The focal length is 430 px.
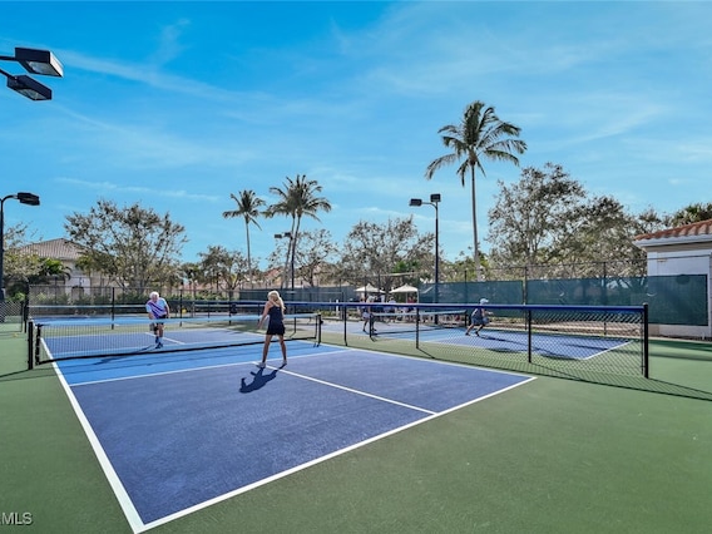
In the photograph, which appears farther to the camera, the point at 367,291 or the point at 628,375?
the point at 367,291

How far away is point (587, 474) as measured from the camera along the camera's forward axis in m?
4.03

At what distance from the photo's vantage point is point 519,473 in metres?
4.03

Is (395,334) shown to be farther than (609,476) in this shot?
Yes

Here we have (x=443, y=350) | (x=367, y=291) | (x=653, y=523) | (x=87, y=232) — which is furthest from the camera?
(x=87, y=232)

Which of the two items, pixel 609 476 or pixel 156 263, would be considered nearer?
pixel 609 476

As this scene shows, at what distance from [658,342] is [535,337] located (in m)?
3.83

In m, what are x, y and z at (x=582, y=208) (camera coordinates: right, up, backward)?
(15.24, 3.93, -29.42)

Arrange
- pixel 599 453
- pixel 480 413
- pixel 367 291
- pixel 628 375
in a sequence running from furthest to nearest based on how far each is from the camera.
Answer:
1. pixel 367 291
2. pixel 628 375
3. pixel 480 413
4. pixel 599 453

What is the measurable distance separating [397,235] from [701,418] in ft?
121

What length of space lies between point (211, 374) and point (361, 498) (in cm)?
594

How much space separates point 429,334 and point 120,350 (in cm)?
1108

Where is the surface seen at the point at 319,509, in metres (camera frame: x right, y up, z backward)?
(-0.29, -1.87, -3.32)

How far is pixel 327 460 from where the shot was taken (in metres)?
4.27

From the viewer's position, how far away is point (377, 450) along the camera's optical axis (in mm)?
4560

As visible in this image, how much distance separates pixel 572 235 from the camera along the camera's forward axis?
1172 inches

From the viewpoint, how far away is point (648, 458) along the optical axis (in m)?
4.46

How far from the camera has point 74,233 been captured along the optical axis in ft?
116

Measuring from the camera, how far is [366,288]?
27395 mm

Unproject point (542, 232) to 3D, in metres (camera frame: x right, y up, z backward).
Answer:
(12.70, 2.35, -29.76)

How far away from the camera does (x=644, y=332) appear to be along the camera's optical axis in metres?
8.67

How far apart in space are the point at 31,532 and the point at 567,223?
31627 mm

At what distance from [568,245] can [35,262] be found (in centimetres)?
4162
